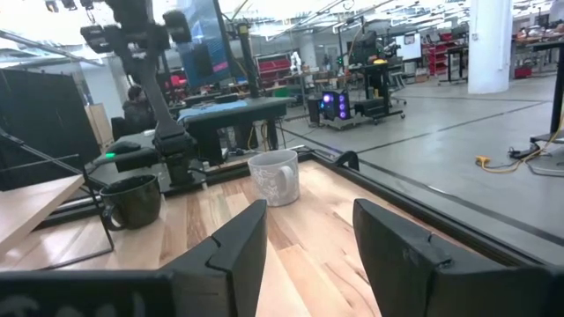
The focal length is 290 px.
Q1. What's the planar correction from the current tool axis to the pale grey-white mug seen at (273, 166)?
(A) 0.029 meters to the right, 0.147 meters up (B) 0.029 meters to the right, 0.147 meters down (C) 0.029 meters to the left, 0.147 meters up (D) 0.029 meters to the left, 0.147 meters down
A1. D

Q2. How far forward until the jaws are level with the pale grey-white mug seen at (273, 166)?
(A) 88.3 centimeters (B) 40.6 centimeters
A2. B

